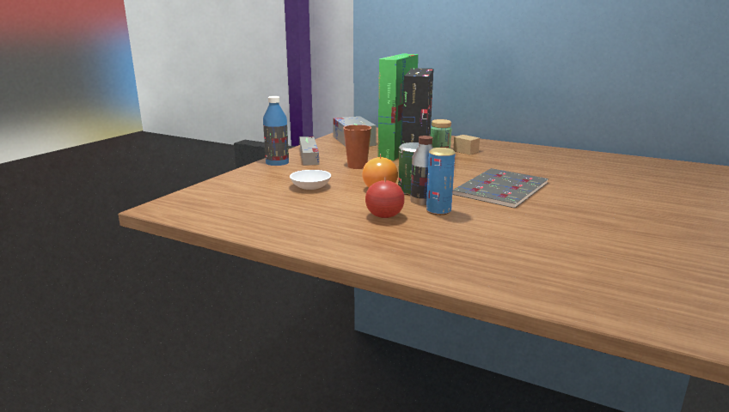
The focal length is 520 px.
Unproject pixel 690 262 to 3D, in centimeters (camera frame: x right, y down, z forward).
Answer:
(55.6, 9.6, 88.7)

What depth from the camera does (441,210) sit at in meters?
1.079

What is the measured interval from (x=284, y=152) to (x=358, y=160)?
208 mm

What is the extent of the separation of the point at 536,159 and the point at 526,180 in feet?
0.851

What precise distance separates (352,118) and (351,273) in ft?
3.129

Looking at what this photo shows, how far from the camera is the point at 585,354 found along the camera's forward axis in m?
1.835

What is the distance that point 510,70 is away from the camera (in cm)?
165.3

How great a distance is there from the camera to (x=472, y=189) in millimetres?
1213

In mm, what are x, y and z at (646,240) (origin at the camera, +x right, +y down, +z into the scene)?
(525, 65, 969)

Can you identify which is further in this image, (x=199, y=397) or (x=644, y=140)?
(x=199, y=397)

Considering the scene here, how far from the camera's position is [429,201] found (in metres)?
1.085

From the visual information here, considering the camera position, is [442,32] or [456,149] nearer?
[456,149]

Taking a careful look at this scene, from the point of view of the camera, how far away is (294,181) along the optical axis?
1220 mm

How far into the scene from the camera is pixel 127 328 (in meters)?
2.303

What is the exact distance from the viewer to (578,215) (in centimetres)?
109.1

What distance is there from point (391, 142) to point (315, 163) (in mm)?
221

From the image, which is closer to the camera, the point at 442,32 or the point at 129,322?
the point at 442,32
